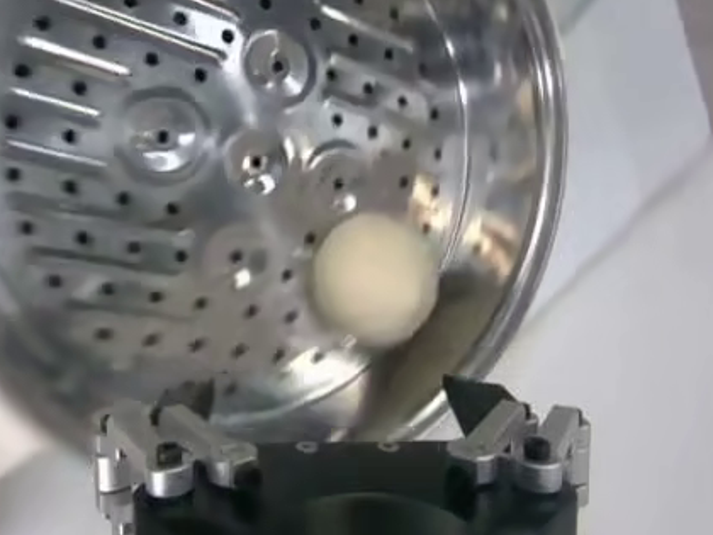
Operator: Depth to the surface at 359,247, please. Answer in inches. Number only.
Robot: 12.5
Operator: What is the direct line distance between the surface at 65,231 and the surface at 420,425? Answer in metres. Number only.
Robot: 0.202
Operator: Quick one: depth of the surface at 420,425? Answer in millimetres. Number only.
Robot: 294
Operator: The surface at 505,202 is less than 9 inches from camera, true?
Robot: No
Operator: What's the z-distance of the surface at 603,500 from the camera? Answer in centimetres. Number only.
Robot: 43.6
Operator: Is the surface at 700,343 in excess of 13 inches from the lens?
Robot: Yes
